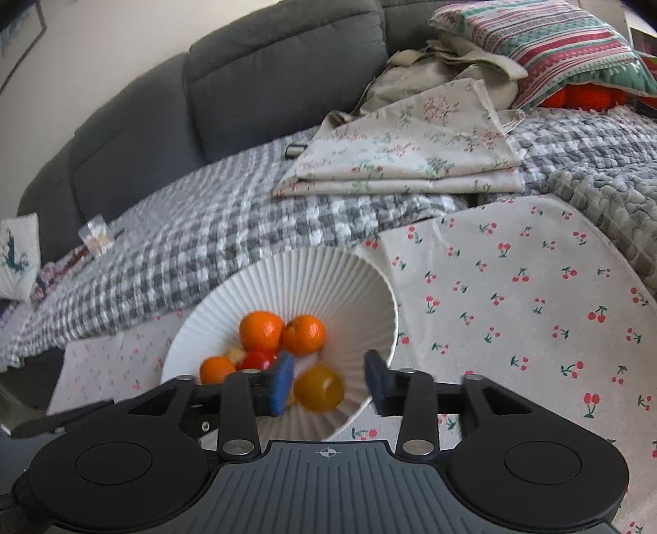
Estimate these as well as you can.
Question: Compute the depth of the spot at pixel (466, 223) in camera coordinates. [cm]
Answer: 27.8 centimeters

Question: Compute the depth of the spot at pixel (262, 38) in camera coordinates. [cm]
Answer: 61.3 centimeters

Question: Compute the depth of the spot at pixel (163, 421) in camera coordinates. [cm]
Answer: 6.1 centimeters

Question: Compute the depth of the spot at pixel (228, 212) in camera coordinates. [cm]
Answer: 41.0 centimeters

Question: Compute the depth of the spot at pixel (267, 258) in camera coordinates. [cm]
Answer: 31.8 centimeters

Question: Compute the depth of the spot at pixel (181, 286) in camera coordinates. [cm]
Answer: 36.9 centimeters

